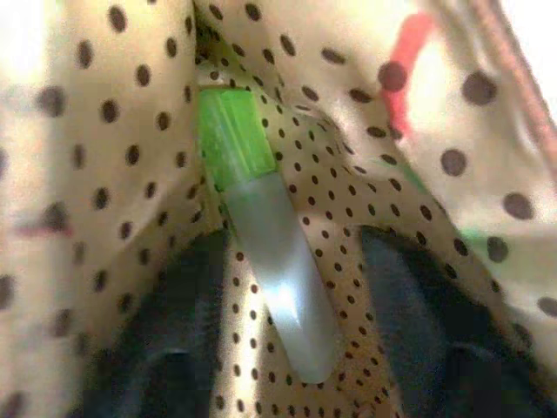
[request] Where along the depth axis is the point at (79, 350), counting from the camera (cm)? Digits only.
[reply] 6.1
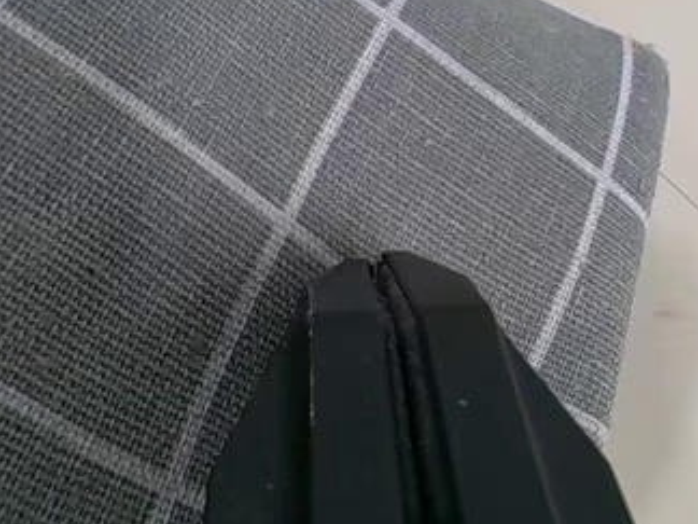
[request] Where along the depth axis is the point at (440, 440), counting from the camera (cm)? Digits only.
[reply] 6.2
